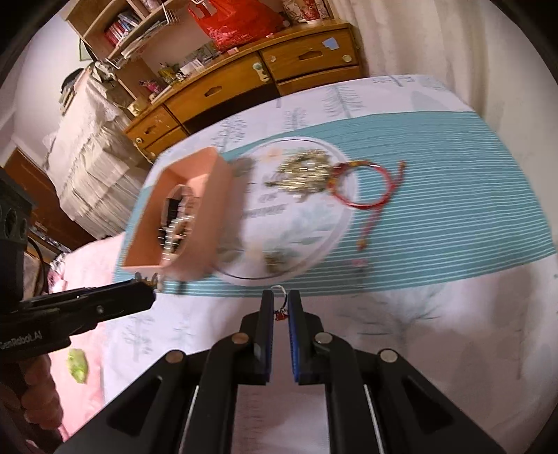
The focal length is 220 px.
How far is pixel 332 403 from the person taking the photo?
1.95 inches

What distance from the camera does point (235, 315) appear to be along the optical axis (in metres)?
0.19

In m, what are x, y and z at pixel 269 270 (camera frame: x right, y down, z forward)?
(-0.010, 0.028, 0.198)

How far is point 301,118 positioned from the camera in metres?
0.29

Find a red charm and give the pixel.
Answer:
(281, 316)

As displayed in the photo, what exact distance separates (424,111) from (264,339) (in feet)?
1.09

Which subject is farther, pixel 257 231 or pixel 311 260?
pixel 257 231

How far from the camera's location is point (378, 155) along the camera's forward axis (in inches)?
8.13

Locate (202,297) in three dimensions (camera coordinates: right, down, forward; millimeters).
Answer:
(-84, 61, 215)

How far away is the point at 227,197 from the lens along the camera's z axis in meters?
0.26

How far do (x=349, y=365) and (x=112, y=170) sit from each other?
1.46 m

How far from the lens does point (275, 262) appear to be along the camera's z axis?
20.0cm

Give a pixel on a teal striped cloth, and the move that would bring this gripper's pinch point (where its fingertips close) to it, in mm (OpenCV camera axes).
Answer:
[453, 210], offset (161, -65, 19)

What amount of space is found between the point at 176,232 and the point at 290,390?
217 mm

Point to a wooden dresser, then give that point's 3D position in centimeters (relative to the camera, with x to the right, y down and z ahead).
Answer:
[279,73], at (-0.1, -63.3, 63.1)

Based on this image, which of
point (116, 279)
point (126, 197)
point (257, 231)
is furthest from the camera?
point (126, 197)

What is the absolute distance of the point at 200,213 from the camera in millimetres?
212

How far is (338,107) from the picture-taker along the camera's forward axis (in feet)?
0.90

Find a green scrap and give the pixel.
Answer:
(77, 363)

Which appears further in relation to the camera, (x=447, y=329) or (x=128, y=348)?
(x=128, y=348)

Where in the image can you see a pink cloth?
(87, 272)

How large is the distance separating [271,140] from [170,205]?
174 millimetres
